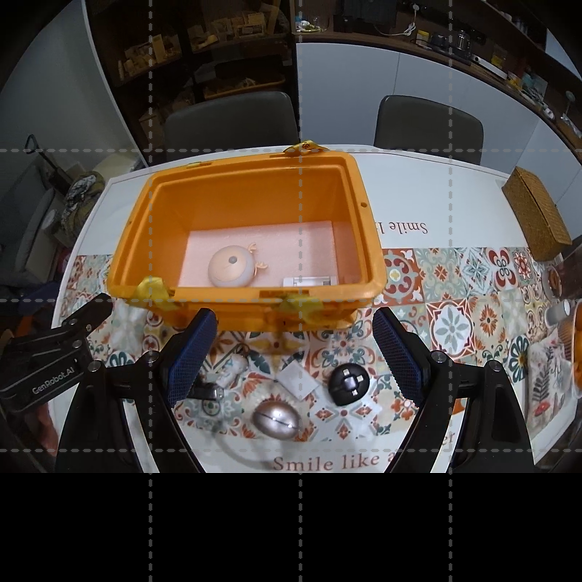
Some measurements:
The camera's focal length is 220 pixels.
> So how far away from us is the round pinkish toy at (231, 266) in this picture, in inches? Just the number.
11.9
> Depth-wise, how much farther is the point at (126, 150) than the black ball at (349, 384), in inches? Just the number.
35.0
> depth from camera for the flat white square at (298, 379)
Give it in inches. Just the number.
9.7
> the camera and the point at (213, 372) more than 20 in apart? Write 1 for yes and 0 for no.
0
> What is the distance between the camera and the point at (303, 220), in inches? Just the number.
14.5
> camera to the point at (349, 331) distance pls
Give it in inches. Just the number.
11.6
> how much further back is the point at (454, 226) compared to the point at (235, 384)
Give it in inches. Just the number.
4.4
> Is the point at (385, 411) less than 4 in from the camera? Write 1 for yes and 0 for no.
0
